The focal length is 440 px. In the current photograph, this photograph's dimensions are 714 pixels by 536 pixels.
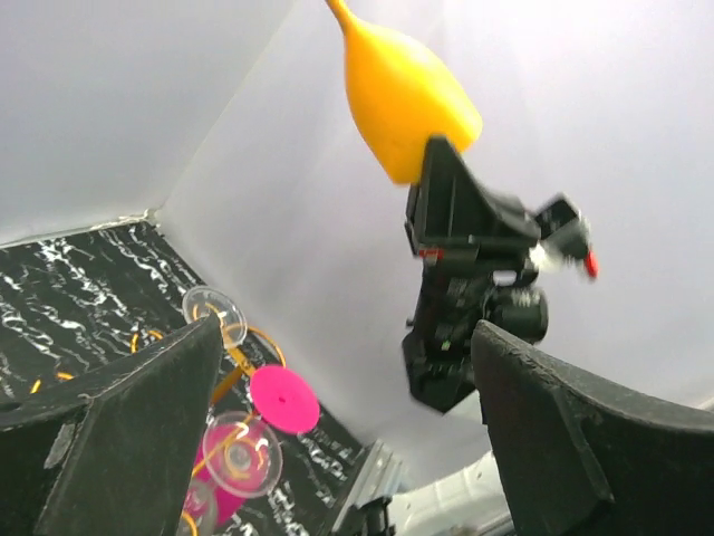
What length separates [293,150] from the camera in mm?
889

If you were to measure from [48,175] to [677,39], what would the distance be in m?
0.982

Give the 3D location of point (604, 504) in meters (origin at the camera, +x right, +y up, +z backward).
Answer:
(0.041, -0.038, -0.070)

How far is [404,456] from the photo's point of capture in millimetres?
971

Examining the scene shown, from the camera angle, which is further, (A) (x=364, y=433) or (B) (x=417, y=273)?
(A) (x=364, y=433)

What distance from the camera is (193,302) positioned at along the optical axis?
1.357ft

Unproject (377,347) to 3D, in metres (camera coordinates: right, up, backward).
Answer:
(0.060, -0.161, -0.920)

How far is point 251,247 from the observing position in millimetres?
978

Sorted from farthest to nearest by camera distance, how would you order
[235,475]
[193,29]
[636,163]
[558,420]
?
[193,29], [636,163], [235,475], [558,420]

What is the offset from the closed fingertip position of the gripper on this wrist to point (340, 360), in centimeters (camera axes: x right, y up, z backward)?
(-1.6, -17.6, -81.1)

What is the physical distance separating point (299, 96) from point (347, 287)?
39.3 cm

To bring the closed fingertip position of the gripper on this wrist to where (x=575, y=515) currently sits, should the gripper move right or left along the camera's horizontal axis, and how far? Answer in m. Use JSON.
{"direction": "right", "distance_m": 0.043}

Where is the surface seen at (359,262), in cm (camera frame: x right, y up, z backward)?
(2.2, 1.6, -88.8)

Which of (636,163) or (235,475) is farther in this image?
(636,163)

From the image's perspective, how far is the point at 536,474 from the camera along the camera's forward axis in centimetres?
9.5

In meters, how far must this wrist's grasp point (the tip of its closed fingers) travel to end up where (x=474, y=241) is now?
0.225

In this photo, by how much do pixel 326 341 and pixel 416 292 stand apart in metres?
0.238

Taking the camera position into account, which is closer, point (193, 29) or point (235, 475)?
point (235, 475)

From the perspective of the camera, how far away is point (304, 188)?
898 mm

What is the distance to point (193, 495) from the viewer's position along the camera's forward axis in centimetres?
37.1

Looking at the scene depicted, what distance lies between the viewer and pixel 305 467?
0.806 metres

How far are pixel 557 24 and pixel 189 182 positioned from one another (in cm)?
78.9

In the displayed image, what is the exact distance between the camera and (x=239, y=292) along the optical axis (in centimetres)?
101.6

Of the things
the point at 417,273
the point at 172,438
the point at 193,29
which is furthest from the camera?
the point at 417,273

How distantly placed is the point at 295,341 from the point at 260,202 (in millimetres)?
317

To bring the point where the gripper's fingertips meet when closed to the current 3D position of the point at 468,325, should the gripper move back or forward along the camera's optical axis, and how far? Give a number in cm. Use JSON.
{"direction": "forward", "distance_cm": 25.7}

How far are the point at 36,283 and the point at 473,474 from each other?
0.739 m
